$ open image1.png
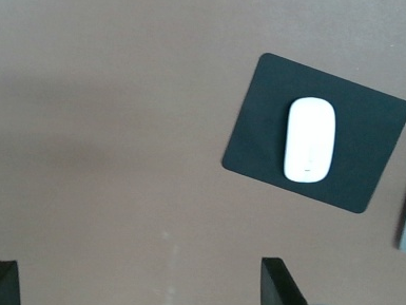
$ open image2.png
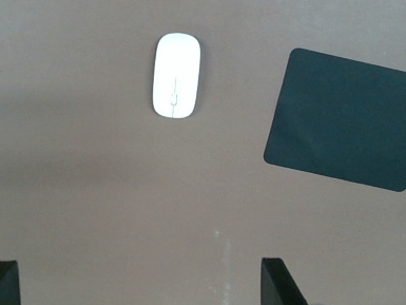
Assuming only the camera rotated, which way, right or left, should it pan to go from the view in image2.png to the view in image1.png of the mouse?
left
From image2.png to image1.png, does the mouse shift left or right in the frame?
right
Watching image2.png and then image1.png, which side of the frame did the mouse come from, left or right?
left
